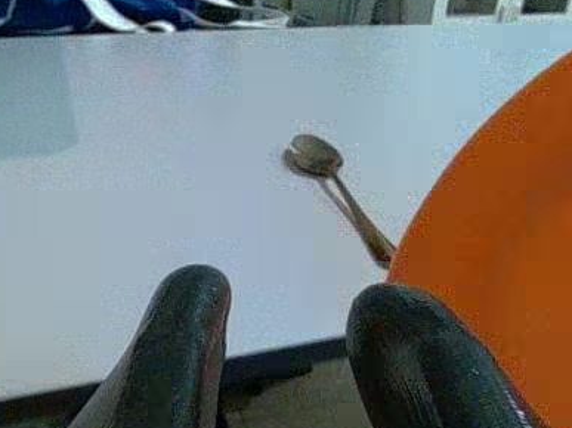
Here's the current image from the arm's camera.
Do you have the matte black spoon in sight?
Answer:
No.
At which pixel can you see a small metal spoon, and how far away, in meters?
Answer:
(318, 155), 0.456 meters
